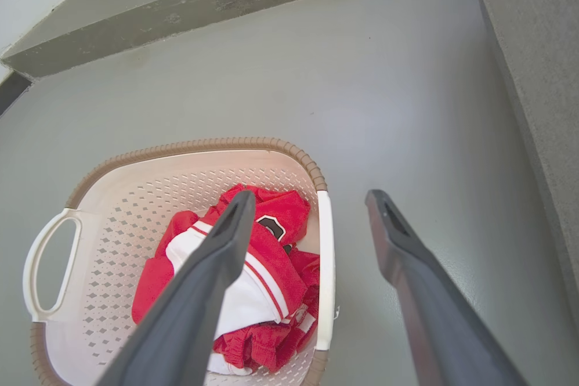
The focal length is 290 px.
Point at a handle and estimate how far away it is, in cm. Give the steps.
Location: (40, 314)
Endpoints: (34, 321), (63, 209)
Size in pixels = √((63 − 34)² + (321 − 209)²) = 116 px
Actual size ≈ 10.6 cm
Depth = focal length × actual size / size in pixels = 290 × 10.6 / 116 = 26.5 cm
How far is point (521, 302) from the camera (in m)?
0.272
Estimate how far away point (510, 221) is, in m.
0.298
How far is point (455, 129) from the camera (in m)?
0.350
